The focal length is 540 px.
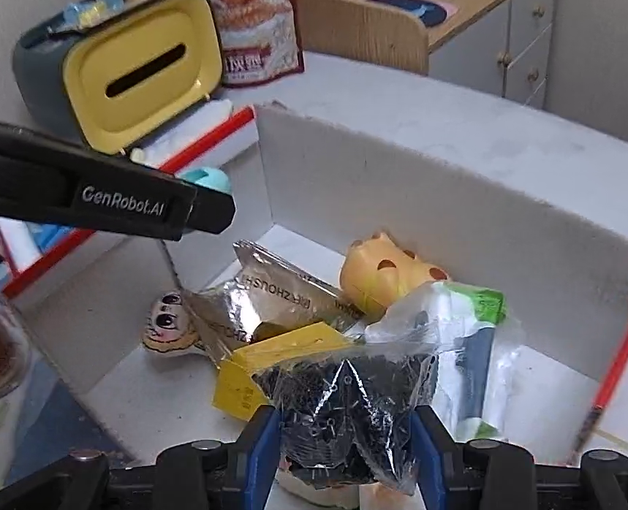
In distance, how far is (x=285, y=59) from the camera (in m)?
0.601

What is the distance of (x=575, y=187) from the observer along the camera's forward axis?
425mm

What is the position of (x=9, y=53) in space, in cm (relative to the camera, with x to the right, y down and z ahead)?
(-35.0, -23.4, 52.0)

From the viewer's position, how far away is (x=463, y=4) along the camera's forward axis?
686 mm

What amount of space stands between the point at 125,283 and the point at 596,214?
14.24 inches

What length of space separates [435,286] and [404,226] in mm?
90

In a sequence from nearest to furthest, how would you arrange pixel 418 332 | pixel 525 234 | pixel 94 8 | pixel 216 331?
pixel 418 332 → pixel 525 234 → pixel 216 331 → pixel 94 8

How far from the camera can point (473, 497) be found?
81 millimetres

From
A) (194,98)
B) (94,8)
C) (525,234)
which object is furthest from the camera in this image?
(194,98)

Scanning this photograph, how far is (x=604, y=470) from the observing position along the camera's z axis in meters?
0.073

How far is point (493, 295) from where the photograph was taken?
0.809 feet

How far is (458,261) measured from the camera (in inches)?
12.74

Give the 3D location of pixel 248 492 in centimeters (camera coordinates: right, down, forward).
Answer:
(-1.1, 3.9, 8.3)

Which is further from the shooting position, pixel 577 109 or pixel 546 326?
pixel 577 109

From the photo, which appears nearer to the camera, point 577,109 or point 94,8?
point 94,8

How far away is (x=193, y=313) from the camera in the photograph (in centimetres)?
32.7

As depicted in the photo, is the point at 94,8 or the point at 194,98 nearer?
the point at 94,8

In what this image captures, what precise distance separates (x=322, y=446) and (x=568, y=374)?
238mm

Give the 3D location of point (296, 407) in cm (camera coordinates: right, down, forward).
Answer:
(-0.4, 3.7, 12.7)

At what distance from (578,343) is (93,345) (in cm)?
30.2

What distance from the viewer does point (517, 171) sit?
1.471 feet

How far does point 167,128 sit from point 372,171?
0.303 m

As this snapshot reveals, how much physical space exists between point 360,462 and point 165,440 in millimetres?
221
